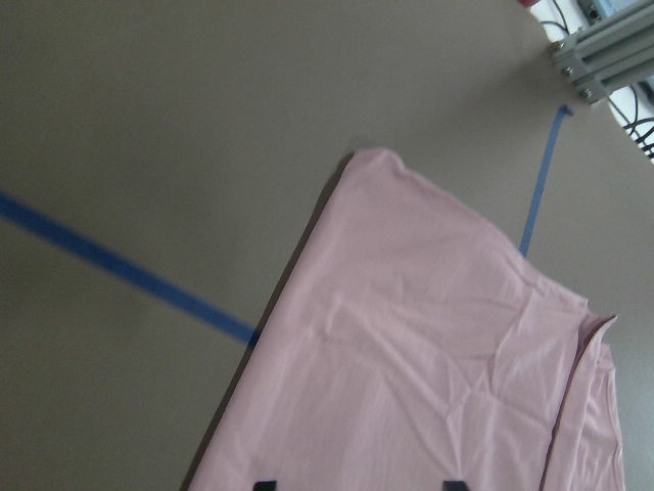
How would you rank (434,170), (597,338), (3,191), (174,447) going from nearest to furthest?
(3,191)
(174,447)
(434,170)
(597,338)

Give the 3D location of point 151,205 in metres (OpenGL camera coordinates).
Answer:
(-0.085, 0.021, -0.231)

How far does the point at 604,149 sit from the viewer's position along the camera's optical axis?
0.460m

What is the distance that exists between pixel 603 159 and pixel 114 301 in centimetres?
45.1

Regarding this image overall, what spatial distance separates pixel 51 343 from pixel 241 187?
0.115 meters

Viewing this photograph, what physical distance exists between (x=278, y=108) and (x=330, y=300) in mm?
115

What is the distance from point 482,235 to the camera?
1.138 feet

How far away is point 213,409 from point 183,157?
128 mm

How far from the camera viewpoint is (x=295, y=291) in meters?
0.269

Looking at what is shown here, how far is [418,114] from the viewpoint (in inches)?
12.94

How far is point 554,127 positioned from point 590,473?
0.292 meters

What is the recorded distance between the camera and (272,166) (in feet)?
0.875

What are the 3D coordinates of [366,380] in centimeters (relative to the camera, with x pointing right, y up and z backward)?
(2.3, -7.8, -28.3)

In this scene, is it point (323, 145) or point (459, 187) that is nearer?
point (323, 145)

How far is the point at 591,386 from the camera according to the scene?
0.408 meters

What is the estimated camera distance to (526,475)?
0.345m

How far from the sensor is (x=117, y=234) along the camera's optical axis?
221 mm

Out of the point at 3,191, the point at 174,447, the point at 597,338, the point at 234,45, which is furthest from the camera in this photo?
the point at 597,338

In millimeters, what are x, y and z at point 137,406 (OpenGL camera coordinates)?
(-87, -73, -218)

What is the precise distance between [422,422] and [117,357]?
0.187 metres

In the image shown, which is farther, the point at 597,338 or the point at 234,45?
the point at 597,338

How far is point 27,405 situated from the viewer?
7.69 inches

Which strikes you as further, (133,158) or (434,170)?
(434,170)
